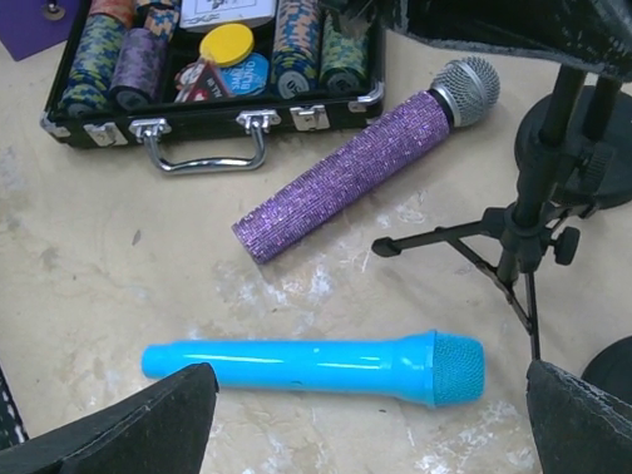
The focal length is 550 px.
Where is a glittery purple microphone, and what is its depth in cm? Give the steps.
Position in the image: (404, 134)
Edge pixels: (249, 253), (493, 69)
Size in pixels = √((493 - 249)² + (253 - 69)²) = 306 px
Actual size ≈ 23.3 cm
Depth = focal length × actual size / size in pixels = 550 × 23.3 / 306 = 41.9 cm
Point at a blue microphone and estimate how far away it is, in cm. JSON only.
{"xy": [423, 369], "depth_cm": 33.2}
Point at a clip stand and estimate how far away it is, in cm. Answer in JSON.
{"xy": [589, 153], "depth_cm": 23.2}
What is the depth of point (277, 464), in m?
0.365
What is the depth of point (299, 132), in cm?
46.8
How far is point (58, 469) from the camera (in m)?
0.081
